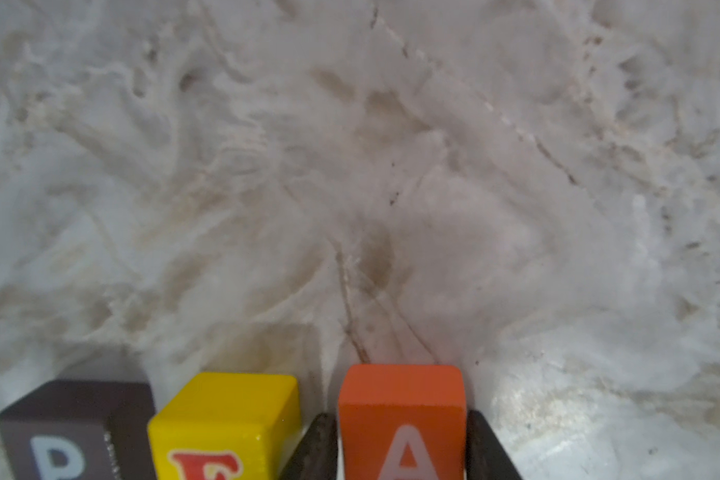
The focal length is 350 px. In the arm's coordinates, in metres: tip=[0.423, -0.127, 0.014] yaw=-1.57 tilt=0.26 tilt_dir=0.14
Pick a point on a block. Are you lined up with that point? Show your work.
Block: pixel (404, 438)
Spot straight below the gripper: (403, 431)
Offset right in the image ≈ 0.001 m
Offset up in the image ≈ 0.008 m
Image right, in the arm's axes = (cos(yaw), sin(yaw)) = (cos(-1.57), sin(-1.57)) = (0.001, -1.000)
Image up, in the arm's axes = (-sin(yaw), cos(yaw)) = (1.000, 0.001)
Move = offset right × image right + offset up × image up = 0.001 × (0.001, -1.000) + 0.008 × (1.000, 0.001) = (0.008, -0.001) m
Target = tip + move = (0.423, -0.127) + (0.008, -0.001) = (0.431, -0.128) m
Length of the move = √(0.008² + (-0.001)²) = 0.008 m
Lined up (within 0.02 m)? 0.008 < 0.02, so yes
